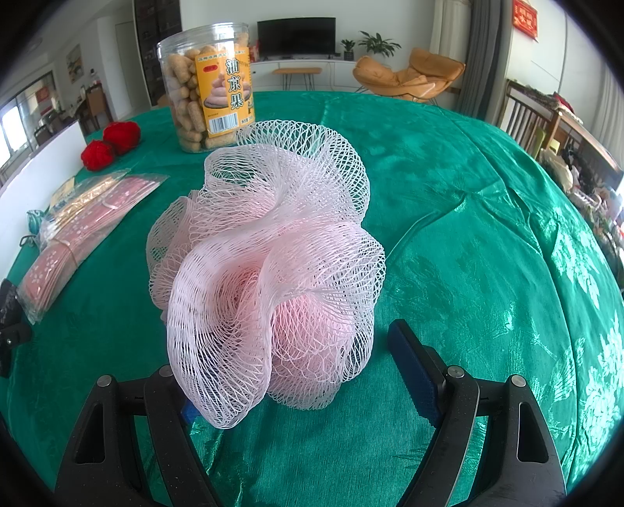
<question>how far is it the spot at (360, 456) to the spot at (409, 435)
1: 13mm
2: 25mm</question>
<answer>2</answer>
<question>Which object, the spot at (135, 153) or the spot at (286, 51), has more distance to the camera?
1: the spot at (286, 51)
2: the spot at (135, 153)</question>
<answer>1</answer>
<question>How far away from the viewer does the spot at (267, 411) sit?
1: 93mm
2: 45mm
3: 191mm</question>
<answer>1</answer>
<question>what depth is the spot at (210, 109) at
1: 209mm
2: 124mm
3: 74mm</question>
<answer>1</answer>
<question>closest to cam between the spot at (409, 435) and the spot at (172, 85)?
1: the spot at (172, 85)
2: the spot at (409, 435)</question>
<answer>2</answer>
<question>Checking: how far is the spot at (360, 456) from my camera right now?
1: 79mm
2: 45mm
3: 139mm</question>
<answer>1</answer>
